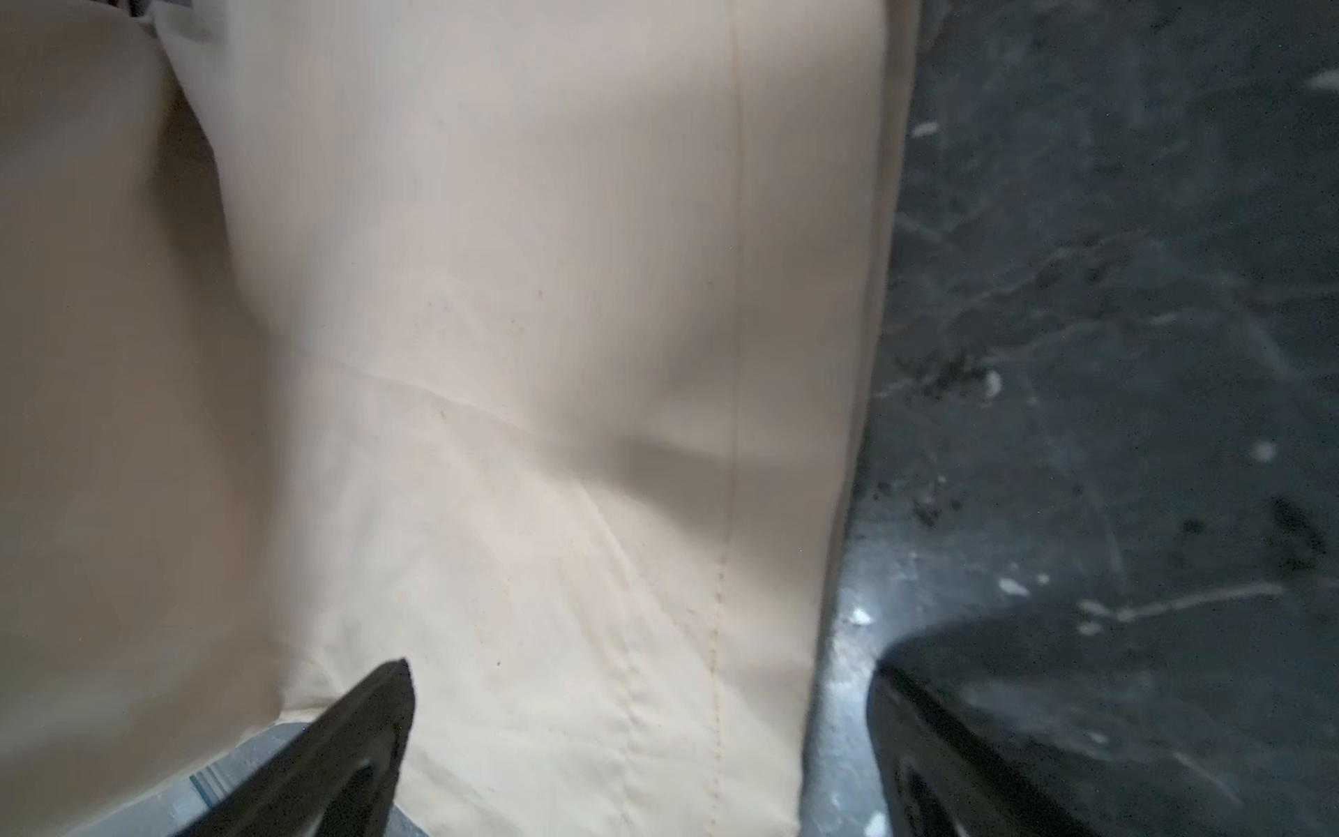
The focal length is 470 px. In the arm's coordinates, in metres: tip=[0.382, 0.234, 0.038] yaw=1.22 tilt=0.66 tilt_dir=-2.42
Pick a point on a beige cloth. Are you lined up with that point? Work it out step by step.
Beige cloth: pixel (513, 469)
Where the gripper would land, going straight down: (698, 619)
Offset right in the image ≈ -0.053 m
Offset up in the image ≈ 0.031 m
Image right, in the arm's axes = (cos(yaw), sin(yaw)) = (cos(1.22), sin(1.22)) = (0.344, 0.939)
Image up, in the arm's axes = (-sin(yaw), cos(yaw)) = (-0.939, 0.344)
Move = offset right × image right + offset up × image up = -0.053 × (0.344, 0.939) + 0.031 × (-0.939, 0.344) = (-0.047, -0.039) m
New position = tip + move = (0.382, 0.234) + (-0.047, -0.039) = (0.335, 0.195) m
Distance to move = √((-0.047)² + (-0.039)²) = 0.061 m
Lined up (within 0.02 m)? 0.061 ≥ 0.02, so no
